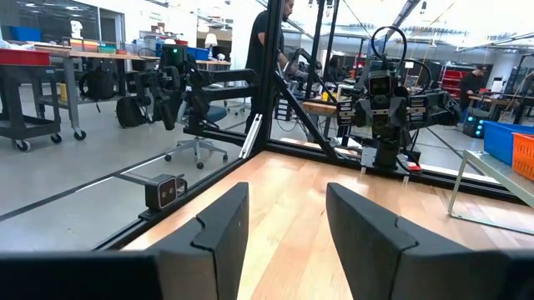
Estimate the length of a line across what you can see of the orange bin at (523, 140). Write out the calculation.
Physical size ≈ 6.1 cm
Edges: (523, 133), (523, 175)
Apparent size = 175 - 133 = 42 px
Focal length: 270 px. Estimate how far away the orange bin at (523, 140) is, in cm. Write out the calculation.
Distance = focal length · physical size / apparent size = 270 · 6.1 / 42 = 39.2 cm
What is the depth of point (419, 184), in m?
0.690
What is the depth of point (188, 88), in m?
0.876
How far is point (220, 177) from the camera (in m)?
0.611
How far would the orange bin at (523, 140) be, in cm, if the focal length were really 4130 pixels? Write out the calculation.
Distance = focal length · physical size / apparent size = 4130 · 6.1 / 42 = 599.8 cm
